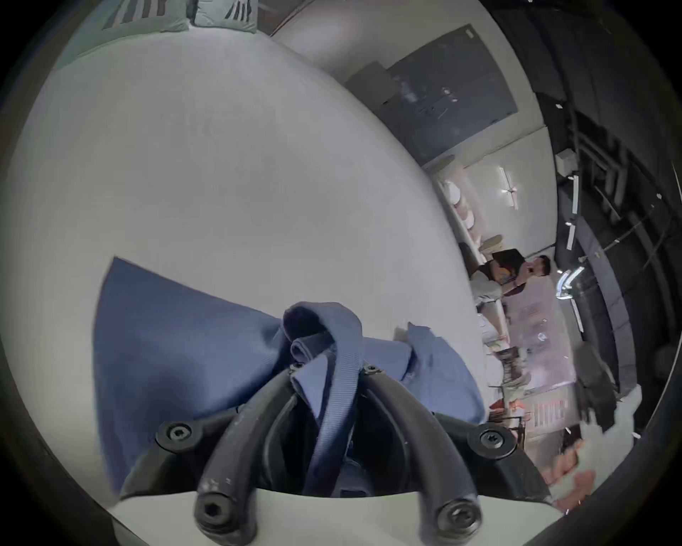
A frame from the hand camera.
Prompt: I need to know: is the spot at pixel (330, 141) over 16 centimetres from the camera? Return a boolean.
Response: True

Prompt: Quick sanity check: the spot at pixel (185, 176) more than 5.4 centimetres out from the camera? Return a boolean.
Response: True

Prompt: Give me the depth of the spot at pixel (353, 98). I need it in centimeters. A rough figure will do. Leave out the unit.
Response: 80

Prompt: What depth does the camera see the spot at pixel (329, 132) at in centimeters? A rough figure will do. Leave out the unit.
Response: 34

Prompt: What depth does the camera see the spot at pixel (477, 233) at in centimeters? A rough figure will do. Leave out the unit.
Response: 301

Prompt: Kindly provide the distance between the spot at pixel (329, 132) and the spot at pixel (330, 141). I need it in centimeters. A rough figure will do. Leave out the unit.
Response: 4

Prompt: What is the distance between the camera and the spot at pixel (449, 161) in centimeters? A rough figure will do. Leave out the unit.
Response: 237

